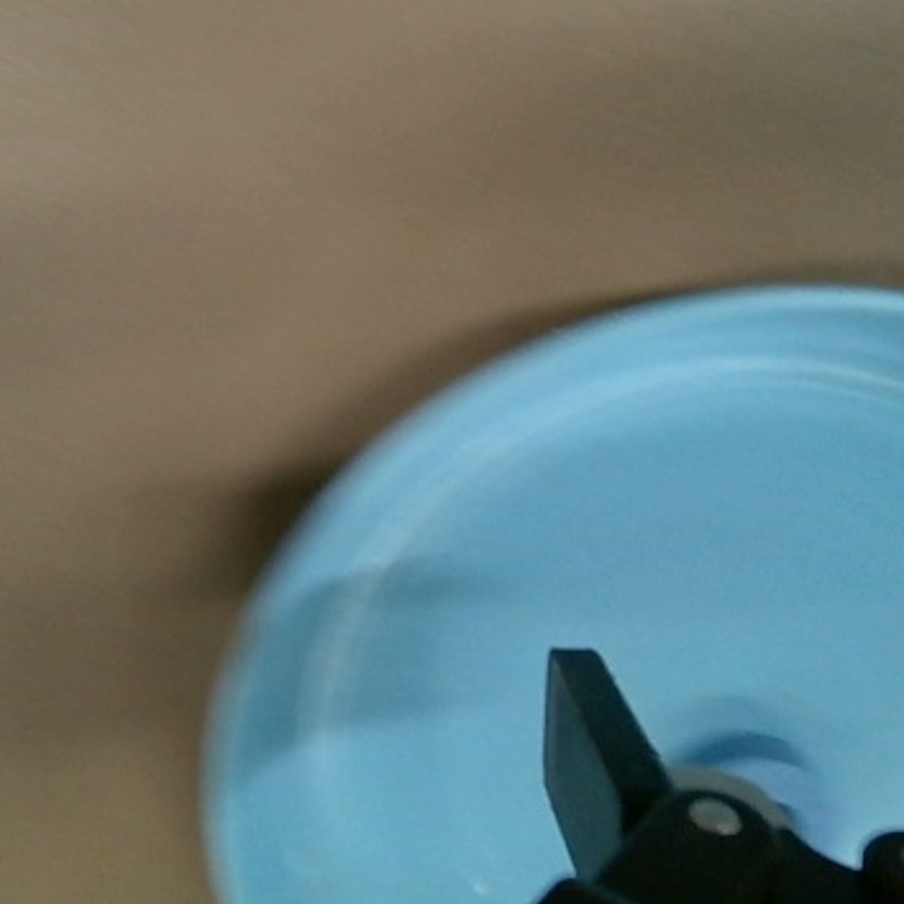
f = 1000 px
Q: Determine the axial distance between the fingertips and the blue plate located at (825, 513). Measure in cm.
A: The blue plate located at (825, 513): 2.1 cm.
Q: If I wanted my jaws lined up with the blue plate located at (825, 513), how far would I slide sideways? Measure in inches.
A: About 4.1 in to the right.
